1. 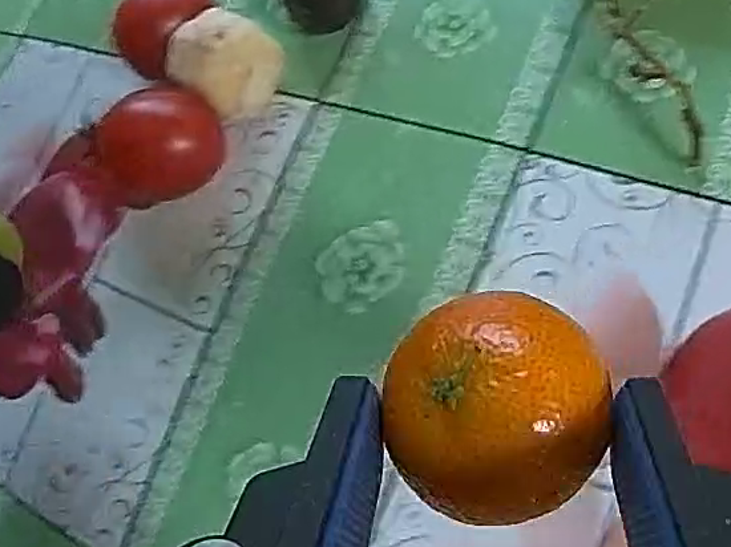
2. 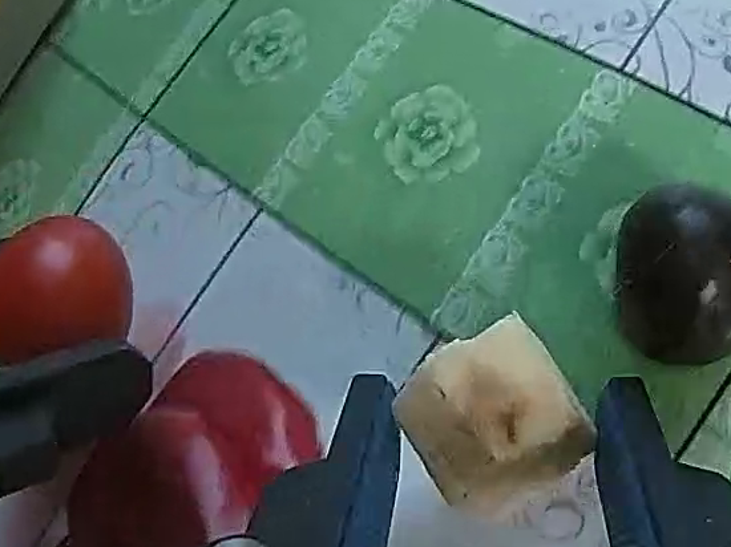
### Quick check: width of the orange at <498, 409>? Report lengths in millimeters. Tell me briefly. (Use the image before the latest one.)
The span of the orange at <498, 409> from edge to edge is 33 mm.

